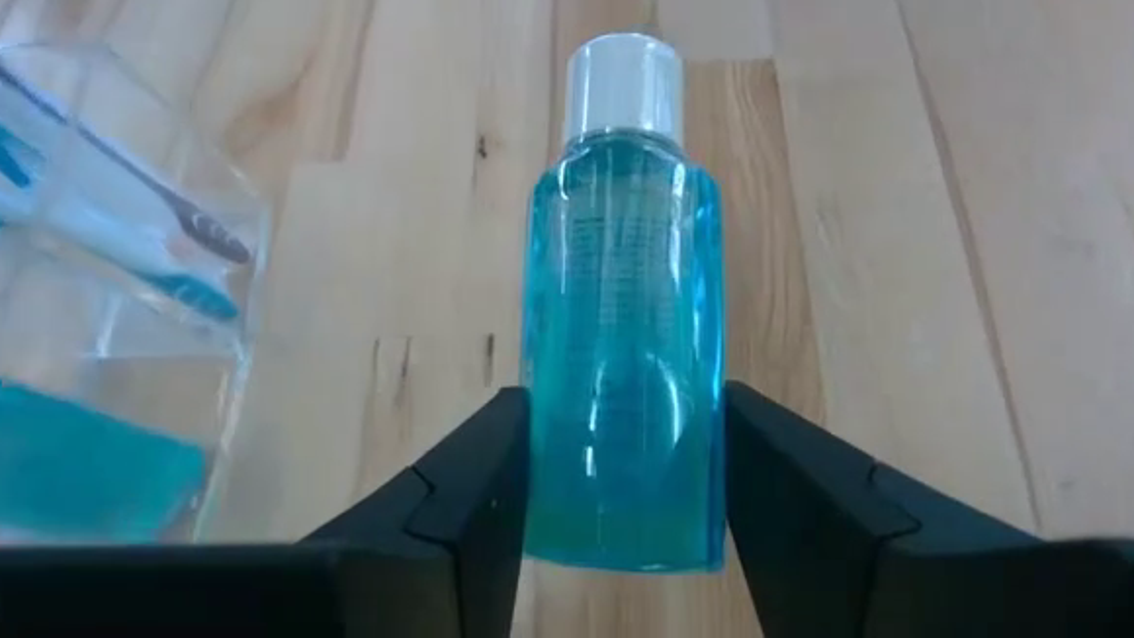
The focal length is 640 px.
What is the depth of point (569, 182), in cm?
11.0
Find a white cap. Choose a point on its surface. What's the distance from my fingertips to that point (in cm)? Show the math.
Where the fingertips would meet: pixel (627, 402), depth ≈ 11.0 cm
White cap: pixel (624, 91), depth ≈ 11.5 cm
Ahead = object depth − fingertip depth = 11.5 − 11.0 = 0.5 cm
Right of the fingertips ≈ 0.0 cm
Down from the fingertips ≈ -5.5 cm
Straight-line distance = √(ahead² + right² + down²) = √(0.5² + 0.0² + (-5.5)²) = 5.5 cm
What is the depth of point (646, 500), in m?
0.093
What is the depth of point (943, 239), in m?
0.182
